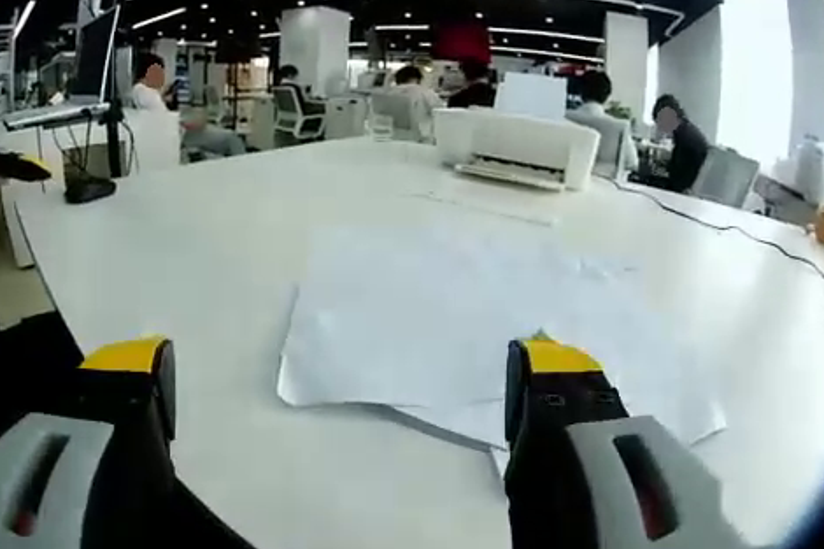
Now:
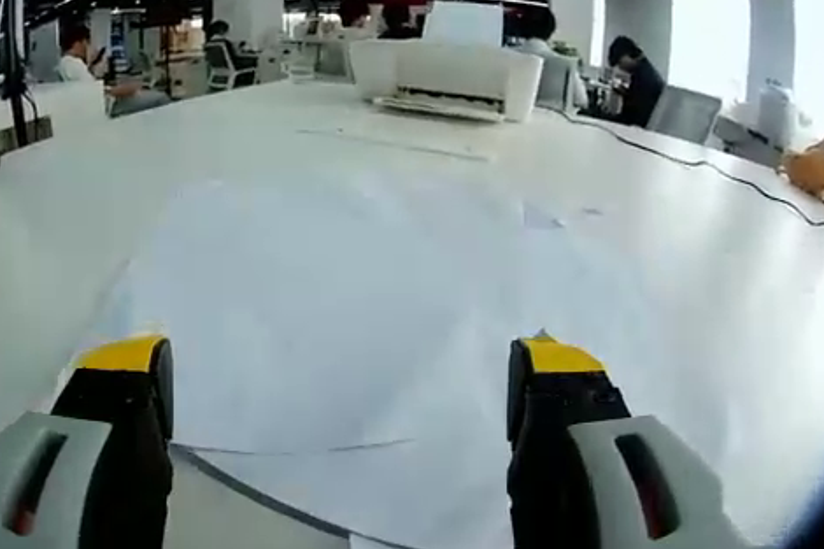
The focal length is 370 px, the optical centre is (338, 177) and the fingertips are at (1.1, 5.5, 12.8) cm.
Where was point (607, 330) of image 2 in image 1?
[640, 364]
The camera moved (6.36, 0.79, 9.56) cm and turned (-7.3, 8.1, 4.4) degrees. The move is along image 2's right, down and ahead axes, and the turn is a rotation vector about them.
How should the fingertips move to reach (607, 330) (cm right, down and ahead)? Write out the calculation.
Match in image 1: (640, 364)
Lens distortion: too large to triangulate
Depth ~ 16.1 cm
Right of the camera ~ 15.8 cm
Down from the camera ~ 9.0 cm
From the fingertips = (right, down, depth) - fingertips = (15.8, 9.0, 16.1) - (1.1, 5.5, 12.8) = (14.7, 3.5, 3.3) cm
Between the fingers? no
